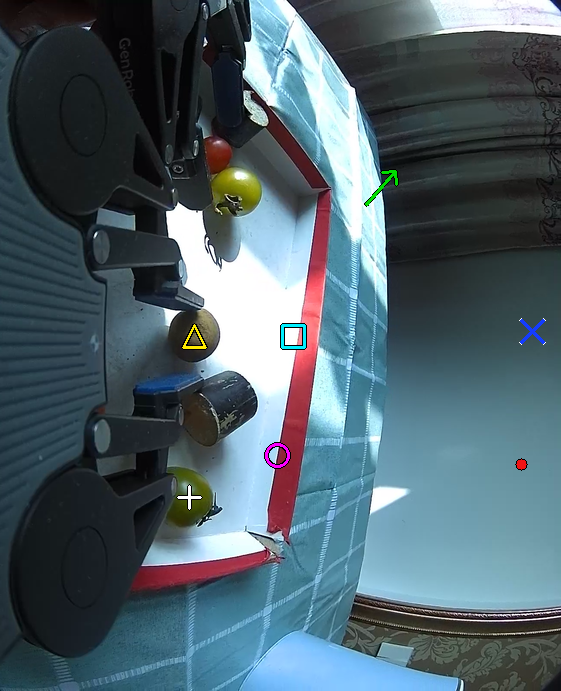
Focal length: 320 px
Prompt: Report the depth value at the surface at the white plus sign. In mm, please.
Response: 144

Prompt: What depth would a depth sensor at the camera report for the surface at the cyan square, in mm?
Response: 250

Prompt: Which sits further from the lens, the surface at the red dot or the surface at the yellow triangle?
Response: surface at the red dot

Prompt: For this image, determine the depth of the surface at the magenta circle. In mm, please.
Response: 224

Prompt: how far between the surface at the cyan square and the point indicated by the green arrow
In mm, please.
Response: 922

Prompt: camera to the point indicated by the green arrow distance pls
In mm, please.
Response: 891

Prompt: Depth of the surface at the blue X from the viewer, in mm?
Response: 814

